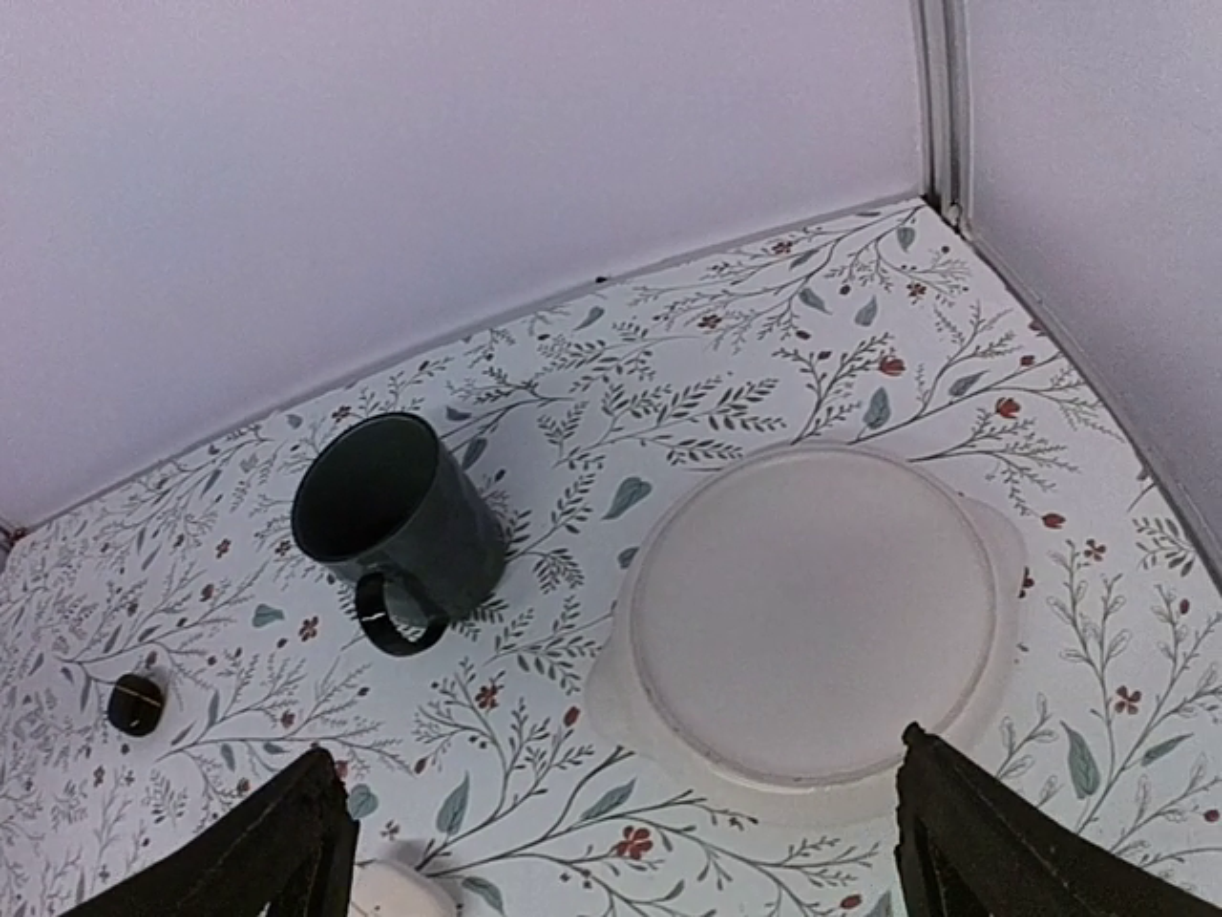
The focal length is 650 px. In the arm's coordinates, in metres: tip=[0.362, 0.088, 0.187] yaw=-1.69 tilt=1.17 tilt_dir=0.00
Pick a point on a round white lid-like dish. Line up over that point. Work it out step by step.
Round white lid-like dish: at (816, 602)
Going straight down, the gripper lands at: (751, 861)
Error right in the picture ~ 0.042 m
Error up in the picture ~ 0.101 m
Picture right, in the arm's axes = (cos(yaw), sin(yaw)) = (cos(-1.69), sin(-1.69)) = (-0.119, -0.993)
Picture up, in the arm's axes = (-sin(yaw), cos(yaw)) = (0.993, -0.119)
Move = error right * picture right + error up * picture up = 0.042 * (-0.119, -0.993) + 0.101 * (0.993, -0.119) = (0.095, -0.054) m
Target = tip + move = (0.362, 0.088) + (0.095, -0.054) = (0.457, 0.034) m
Distance to move = sqrt(0.095**2 + (-0.054)**2) = 0.109 m
Lined up before the move (within 0.02 m)? 0.109 >= 0.02, so no
